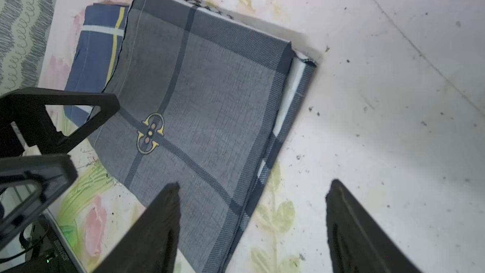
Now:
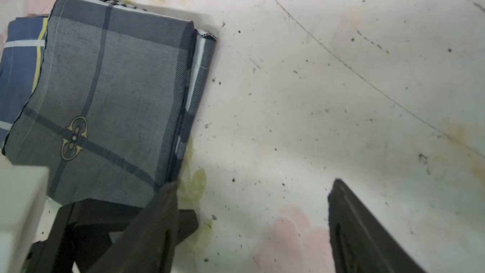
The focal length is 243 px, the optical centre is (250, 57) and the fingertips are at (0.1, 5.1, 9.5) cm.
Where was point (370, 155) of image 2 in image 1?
out of view
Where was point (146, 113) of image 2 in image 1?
[227, 127]
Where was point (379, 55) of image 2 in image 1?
out of view
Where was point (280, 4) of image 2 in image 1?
[407, 38]
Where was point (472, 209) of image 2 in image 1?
out of view
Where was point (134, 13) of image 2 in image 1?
[222, 21]
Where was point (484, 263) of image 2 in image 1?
out of view
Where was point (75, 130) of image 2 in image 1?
[152, 126]
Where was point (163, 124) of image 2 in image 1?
[247, 144]
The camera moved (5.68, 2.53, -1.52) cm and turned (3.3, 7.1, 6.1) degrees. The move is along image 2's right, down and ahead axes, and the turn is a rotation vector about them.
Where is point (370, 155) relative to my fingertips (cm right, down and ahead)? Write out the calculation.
In image 1: out of view, so can't triangulate
Depth ≈ 14.1 cm
Right of the camera ≈ 7.0 cm
Down from the camera ≈ 5.3 cm
From the fingertips = (right, down, depth) − fingertips = (7.0, 5.3, 14.1) − (0.1, 5.1, 9.5) = (6.9, 0.2, 4.6) cm
Between the fingers? no
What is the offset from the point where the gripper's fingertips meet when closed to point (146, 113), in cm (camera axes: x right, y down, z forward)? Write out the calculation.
In image 1: (227, 127)
Lens distortion: small
Without the rotation = (227, 127) rotated by (-3.3, -7.1, -6.1) degrees = (204, 148)
Disparity in x = 204 − 146 = 58 px
Pixels from centre = 204 − 250 = -46 px
Depth = (focal length × move right − pixels from centre × move ahead) ÷ disparity = (243 × 5.68 − (-46) × (-1.52)) ÷ 58 = (1380.24 − 69.92) ÷ 58 = 1310.32 ÷ 58 = 22.6 cm
Right of the camera ≈ -9.6 cm
Down from the camera ≈ 4.9 cm
From the fingertips = (right, down, depth) − fingertips = (-9.6, 4.9, 22.6) − (0.1, 5.1, 9.5) = (-9.7, -0.2, 13.1) cm
Between the fingers? no
